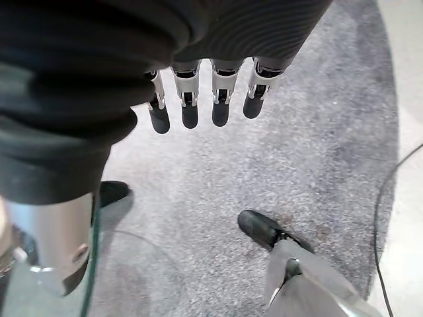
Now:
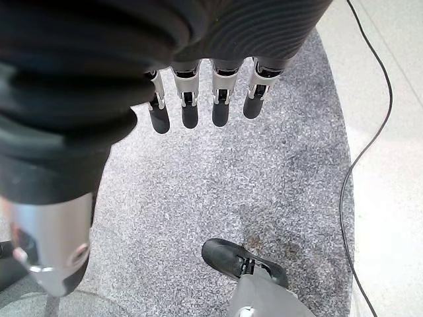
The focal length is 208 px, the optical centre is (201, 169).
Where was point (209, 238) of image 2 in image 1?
[245, 209]
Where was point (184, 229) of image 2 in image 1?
[223, 198]
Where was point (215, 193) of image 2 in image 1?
[256, 171]
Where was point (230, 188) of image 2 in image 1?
[271, 169]
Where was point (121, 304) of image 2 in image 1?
[163, 250]
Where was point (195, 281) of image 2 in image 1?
[228, 242]
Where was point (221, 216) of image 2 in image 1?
[259, 193]
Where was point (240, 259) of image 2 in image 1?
[273, 231]
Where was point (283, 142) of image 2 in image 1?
[332, 132]
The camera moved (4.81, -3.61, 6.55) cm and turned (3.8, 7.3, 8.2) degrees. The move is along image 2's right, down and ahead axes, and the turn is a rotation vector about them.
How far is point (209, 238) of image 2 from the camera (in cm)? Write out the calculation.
Same point in image 1: (245, 209)
Lens distortion: small
Corrected for the turn = (245, 209) rotated by (-3.8, -7.3, -8.2) degrees = (225, 218)
Disparity in y = 218 - 238 = -20 px
Pixels from centre = 218 - 169 = 49 px
Depth = (focal length × move down - pixels from centre × move ahead) / disparity = (208 × (-3.61) - 49 × 6.55) / (-20) = (-750.88 - 320.95) / (-20) = -1071.83 / (-20) = 53.6 cm
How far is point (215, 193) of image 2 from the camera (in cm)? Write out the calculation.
Same point in image 1: (256, 171)
Lens distortion: small
Corrected for the turn = (256, 171) rotated by (-3.8, -7.3, -8.2) degrees = (229, 179)
Disparity in x = 229 - 215 = 14 px
Pixels from centre = 229 - 201 = 28 px
Depth = (focal length × move right - pixels from centre × move ahead) / disparity = (208 × 4.81 - 28 × 6.55) / 14 = (1000.48 - 183.4) / 14 = 817.08 / 14 = 58.4 cm
